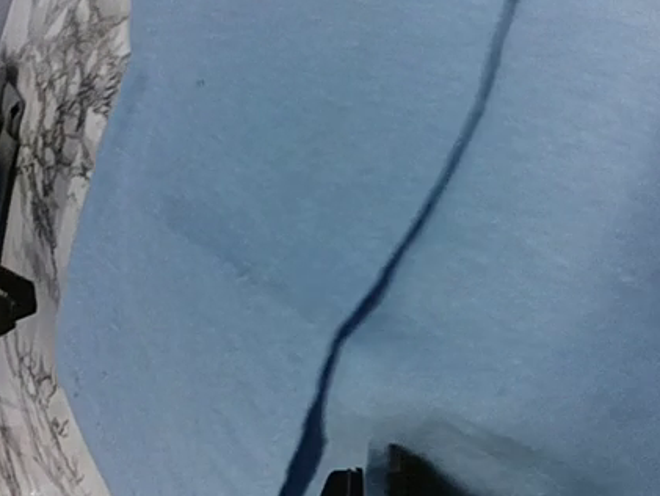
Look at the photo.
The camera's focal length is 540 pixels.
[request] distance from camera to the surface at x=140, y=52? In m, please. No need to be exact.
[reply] 0.18 m.
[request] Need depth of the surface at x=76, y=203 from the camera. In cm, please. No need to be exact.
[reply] It's 26 cm away.
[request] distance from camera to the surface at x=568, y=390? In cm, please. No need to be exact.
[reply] I'd estimate 8 cm.
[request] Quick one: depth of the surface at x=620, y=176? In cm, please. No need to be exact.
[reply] Somewhere near 7 cm.
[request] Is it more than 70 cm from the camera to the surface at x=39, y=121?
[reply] no
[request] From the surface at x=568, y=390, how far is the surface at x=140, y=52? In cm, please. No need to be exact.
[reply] The distance is about 17 cm.
